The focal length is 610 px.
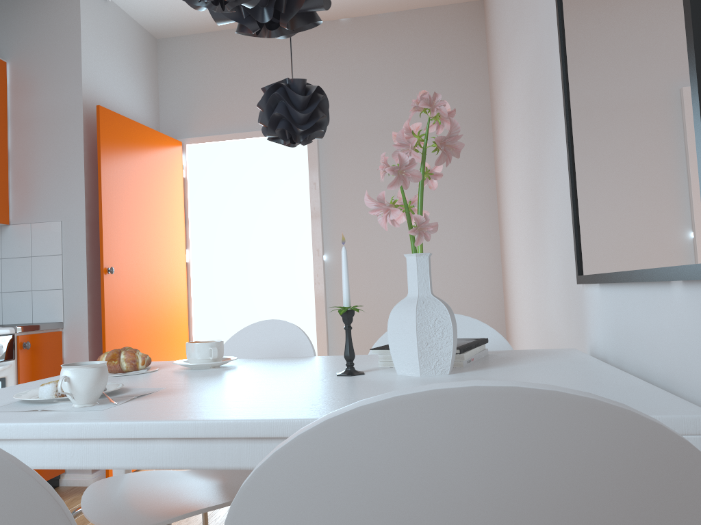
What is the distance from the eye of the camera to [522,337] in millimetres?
2880

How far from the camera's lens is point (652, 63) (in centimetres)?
92

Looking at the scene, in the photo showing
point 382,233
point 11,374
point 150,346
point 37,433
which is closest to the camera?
point 37,433

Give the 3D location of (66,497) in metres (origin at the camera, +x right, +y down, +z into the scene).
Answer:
(-1.32, 1.20, 3.01)

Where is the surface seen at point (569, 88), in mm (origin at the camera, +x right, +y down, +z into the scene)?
(584, -413, 1497)

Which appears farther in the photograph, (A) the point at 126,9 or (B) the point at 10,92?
(A) the point at 126,9

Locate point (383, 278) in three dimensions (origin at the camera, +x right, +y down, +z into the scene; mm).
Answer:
(329, 146, 3879)

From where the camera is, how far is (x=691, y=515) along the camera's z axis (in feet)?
1.50

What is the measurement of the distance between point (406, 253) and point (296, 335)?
2.15 metres

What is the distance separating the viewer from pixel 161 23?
159 inches

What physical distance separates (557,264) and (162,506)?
1.30 m

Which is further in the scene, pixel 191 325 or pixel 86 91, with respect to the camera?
pixel 191 325

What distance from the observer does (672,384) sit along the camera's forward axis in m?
0.95

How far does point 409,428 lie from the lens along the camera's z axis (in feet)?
1.45

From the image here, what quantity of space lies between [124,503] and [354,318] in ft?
8.27

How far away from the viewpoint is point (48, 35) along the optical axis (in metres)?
3.39

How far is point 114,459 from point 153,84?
372 centimetres

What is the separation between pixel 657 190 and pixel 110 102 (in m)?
3.34

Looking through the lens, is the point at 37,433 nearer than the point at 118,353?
Yes

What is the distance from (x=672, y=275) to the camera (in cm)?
87

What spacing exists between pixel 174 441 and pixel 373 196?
3166 millimetres

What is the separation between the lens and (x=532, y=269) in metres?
2.39

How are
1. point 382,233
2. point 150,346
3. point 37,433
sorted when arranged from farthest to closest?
1. point 382,233
2. point 150,346
3. point 37,433
